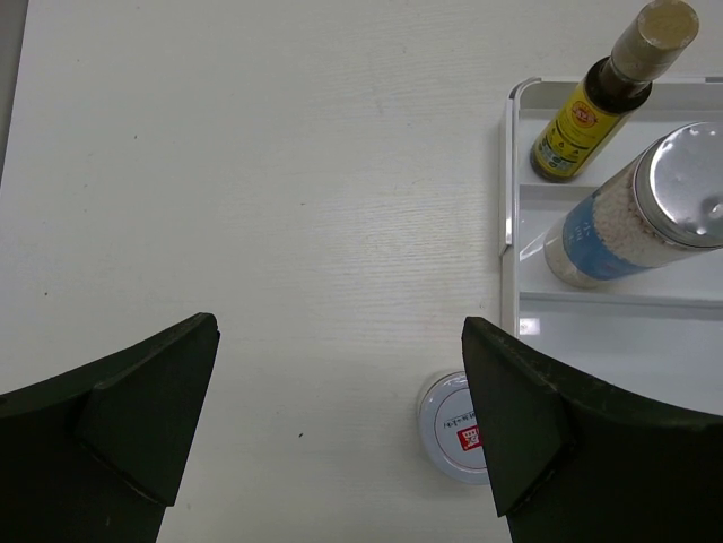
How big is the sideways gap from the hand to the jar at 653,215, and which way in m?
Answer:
0.143 m right
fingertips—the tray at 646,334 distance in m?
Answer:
0.291 m
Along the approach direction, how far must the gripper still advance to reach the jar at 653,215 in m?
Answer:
0.069 m
